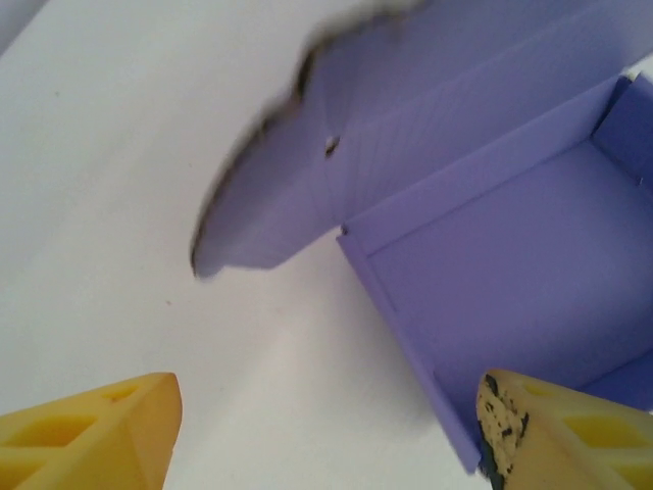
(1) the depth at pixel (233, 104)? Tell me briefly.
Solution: Maybe 23.7 centimetres.
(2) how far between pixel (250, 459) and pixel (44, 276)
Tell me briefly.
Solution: Looks like 15.6 centimetres.
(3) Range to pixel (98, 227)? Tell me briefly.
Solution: The camera is 23.1 centimetres from pixel (98, 227).
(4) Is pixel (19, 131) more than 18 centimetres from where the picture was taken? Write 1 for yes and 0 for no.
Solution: 1
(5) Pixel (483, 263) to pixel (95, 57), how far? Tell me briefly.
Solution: Roughly 26.6 centimetres.
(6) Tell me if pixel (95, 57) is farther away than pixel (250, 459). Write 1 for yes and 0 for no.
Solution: 1
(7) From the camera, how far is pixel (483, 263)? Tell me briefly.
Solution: Its depth is about 20.1 centimetres.
